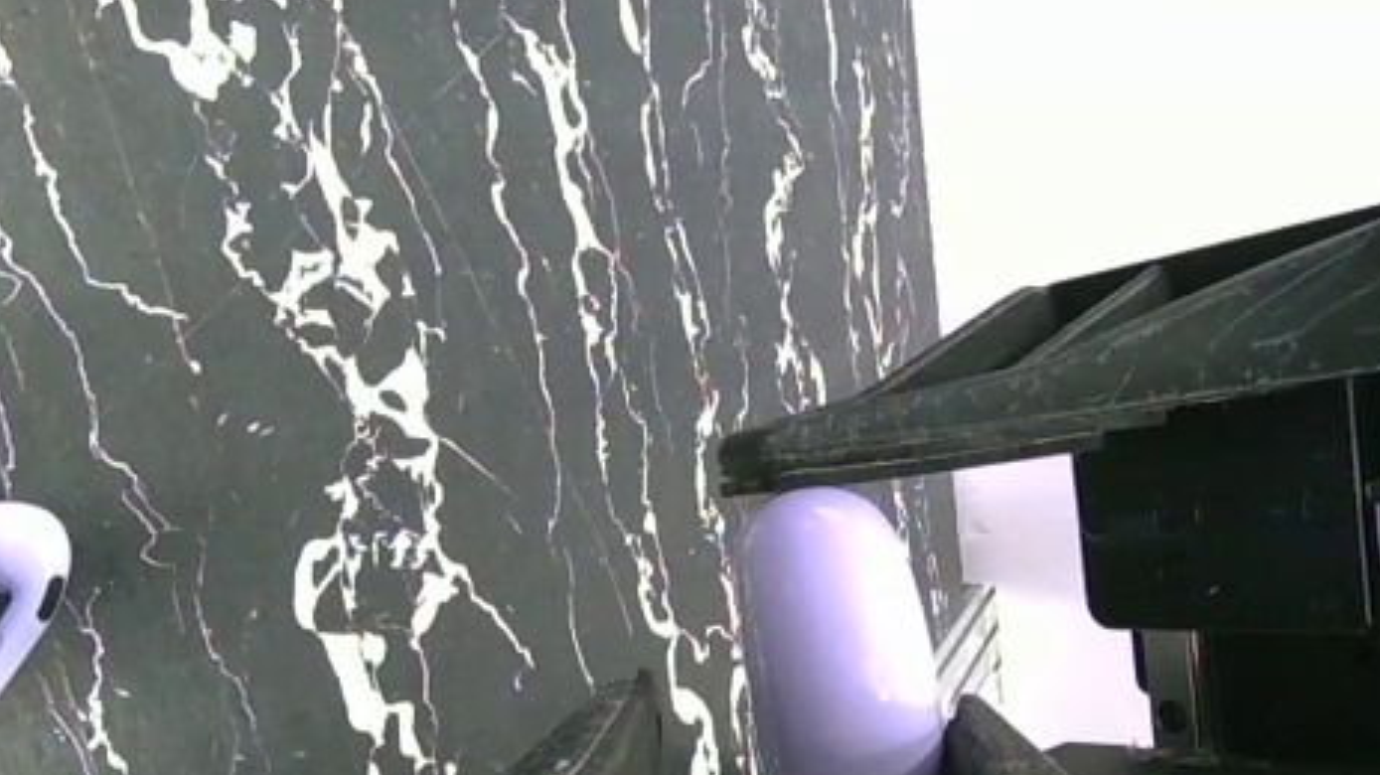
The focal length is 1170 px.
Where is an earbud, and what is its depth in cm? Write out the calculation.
Location: (7, 588)
Endpoints: (8, 502), (8, 687)
Span in pixels = 687 - 502 = 185 px
Real span ~ 3.0 cm
Distance from the camera = focal length * real span / span in pixels = 1170 * 3.0 / 185 = 19.0 cm
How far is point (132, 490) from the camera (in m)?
0.216
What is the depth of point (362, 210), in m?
0.271
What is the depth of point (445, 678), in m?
0.299
